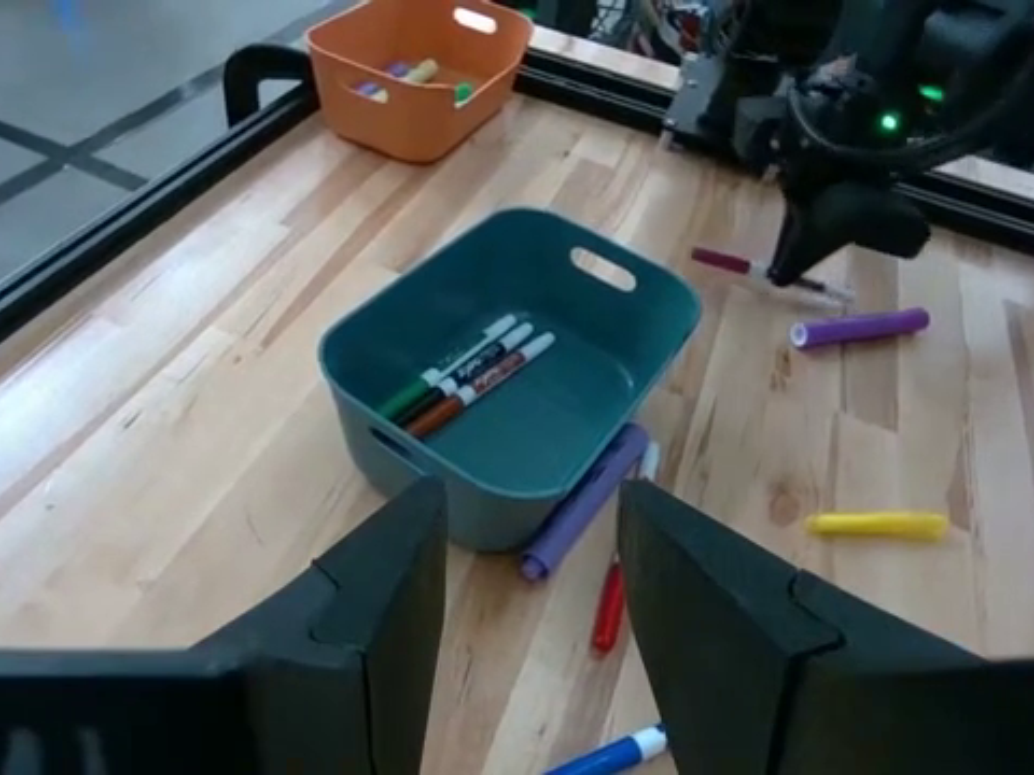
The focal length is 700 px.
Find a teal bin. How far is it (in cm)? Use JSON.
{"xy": [511, 453], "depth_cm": 41.3}
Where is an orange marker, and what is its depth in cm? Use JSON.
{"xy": [436, 418], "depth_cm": 41.4}
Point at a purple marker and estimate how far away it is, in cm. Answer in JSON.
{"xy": [886, 323], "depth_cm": 52.5}
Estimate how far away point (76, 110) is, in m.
2.25
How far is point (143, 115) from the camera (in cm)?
228.4
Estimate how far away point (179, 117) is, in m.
2.30
